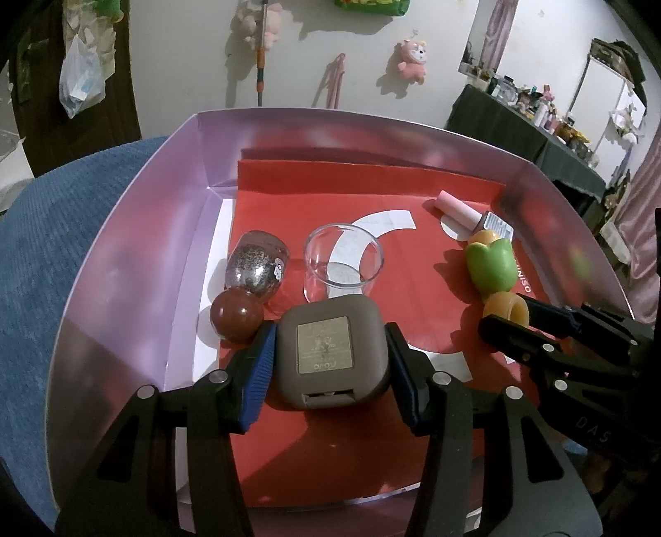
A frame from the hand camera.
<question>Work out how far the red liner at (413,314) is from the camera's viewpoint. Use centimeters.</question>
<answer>14.4</answer>
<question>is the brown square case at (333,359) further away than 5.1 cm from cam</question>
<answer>Yes.</answer>
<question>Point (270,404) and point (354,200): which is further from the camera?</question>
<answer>point (354,200)</answer>
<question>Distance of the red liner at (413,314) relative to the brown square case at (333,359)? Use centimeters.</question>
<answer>7.0</answer>
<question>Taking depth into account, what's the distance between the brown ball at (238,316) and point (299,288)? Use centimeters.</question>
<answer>4.4</answer>
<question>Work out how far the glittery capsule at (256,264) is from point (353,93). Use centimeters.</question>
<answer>133.4</answer>
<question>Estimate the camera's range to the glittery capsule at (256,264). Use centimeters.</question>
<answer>12.1</answer>
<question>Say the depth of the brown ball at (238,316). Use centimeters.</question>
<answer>10.8</answer>
